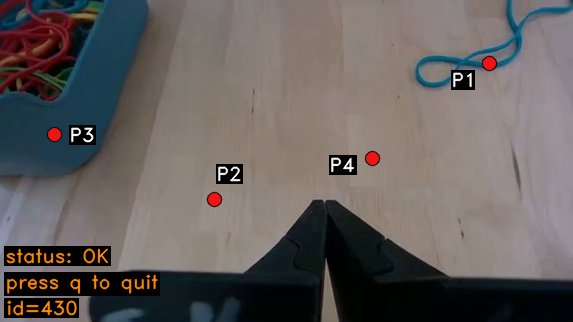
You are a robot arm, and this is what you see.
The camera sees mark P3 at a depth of 16.8 cm.
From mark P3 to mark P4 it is 19.1 cm.
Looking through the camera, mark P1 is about 19.8 cm away.
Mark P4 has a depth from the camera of 18.2 cm.
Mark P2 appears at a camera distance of 18.3 cm.
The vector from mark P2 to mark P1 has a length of 20.7 cm.
